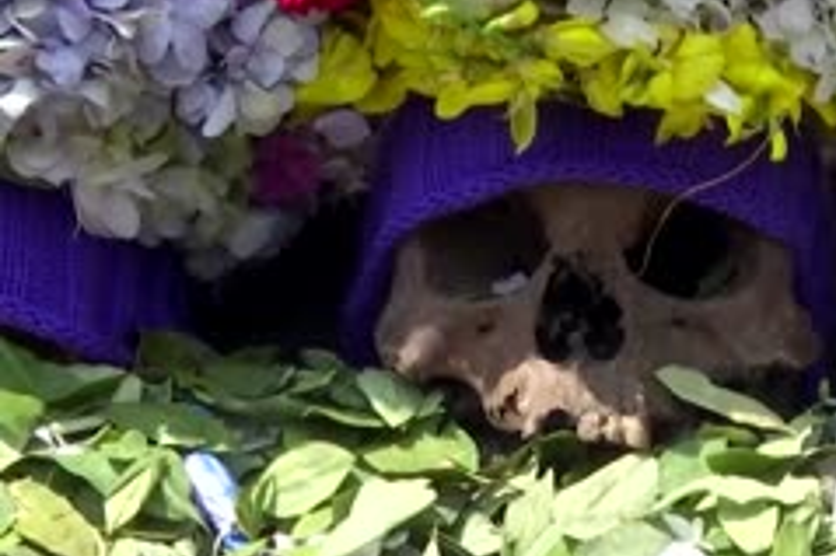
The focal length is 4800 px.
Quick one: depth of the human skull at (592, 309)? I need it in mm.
About 1518 millimetres.
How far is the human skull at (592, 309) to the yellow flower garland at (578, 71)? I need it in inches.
About 3.1 inches.
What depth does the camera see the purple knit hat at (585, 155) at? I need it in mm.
About 1502 millimetres.
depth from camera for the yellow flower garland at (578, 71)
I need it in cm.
About 149.3 centimetres.
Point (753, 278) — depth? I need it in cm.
About 152.6 centimetres.
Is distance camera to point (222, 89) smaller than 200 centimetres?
Yes.
